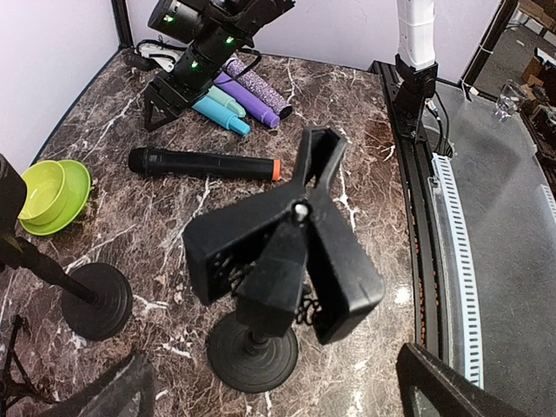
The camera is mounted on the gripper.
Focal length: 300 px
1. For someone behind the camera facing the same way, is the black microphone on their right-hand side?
No.
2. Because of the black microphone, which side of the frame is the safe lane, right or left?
Right.
